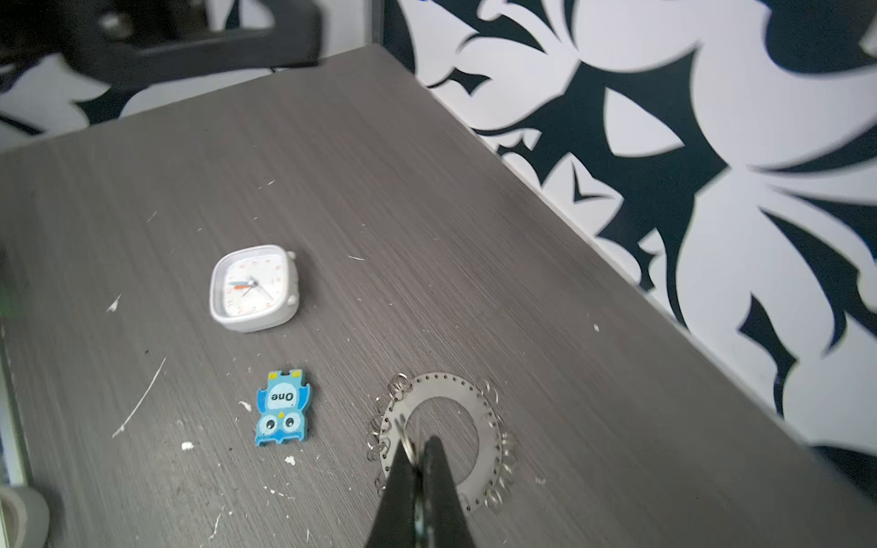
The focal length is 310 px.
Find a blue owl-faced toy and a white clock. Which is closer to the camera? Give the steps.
Blue owl-faced toy: at (281, 402), depth ~ 32.8 cm
White clock: at (254, 282), depth ~ 36.8 cm
Compare the depths: 32.8 < 36.8
Answer: blue owl-faced toy
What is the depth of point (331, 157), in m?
0.526
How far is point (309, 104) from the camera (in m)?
0.581
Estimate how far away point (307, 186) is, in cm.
48.9
